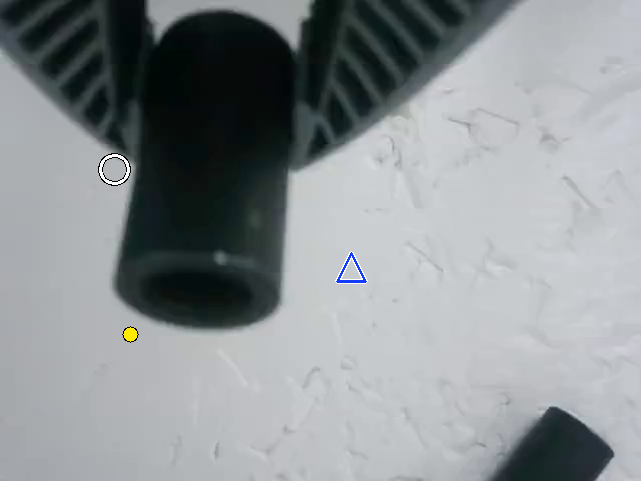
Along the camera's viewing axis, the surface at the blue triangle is 9.3 inches out.
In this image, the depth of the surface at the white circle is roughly 9.4 inches.
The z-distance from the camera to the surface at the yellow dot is 9.6 inches.
